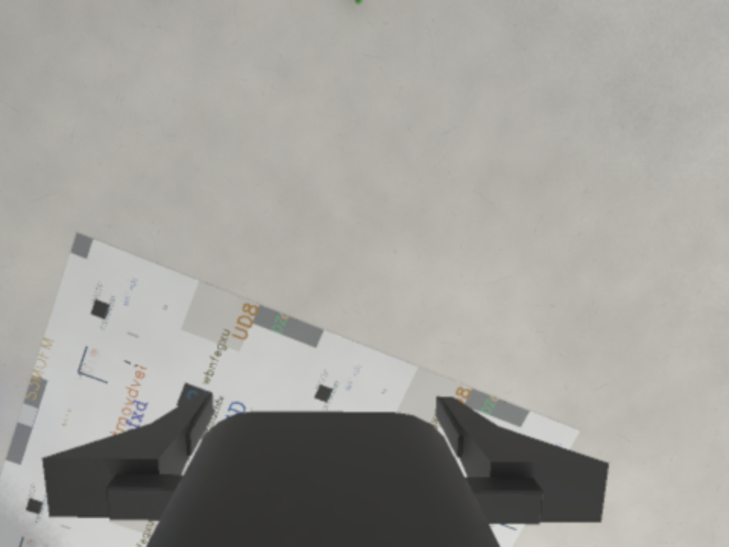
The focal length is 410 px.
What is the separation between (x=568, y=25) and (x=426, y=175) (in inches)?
3.76

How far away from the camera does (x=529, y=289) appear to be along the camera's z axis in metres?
0.23

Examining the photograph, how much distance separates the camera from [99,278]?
7.81 inches

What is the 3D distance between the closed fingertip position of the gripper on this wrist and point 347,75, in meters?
0.15

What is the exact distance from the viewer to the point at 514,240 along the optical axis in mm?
224

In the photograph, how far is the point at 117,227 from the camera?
0.641ft

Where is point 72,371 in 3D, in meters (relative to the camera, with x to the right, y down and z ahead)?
(-0.158, 0.053, 0.206)

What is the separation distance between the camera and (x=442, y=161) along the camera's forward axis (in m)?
0.21

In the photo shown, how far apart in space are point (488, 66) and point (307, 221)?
0.12 metres

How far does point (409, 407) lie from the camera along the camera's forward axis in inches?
9.25

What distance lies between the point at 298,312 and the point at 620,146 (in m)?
0.18

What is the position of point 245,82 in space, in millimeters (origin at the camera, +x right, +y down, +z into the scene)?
(-57, -91, 191)

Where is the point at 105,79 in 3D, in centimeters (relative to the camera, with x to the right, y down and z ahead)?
(-12.3, -9.2, 18.2)

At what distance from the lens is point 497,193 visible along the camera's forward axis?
0.22 m

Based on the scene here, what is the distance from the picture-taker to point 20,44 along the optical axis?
0.17 m

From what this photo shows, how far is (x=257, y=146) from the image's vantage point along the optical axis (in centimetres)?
19.7

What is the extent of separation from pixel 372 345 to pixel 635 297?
0.14m

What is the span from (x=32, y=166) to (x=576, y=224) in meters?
0.28

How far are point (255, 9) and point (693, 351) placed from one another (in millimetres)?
294
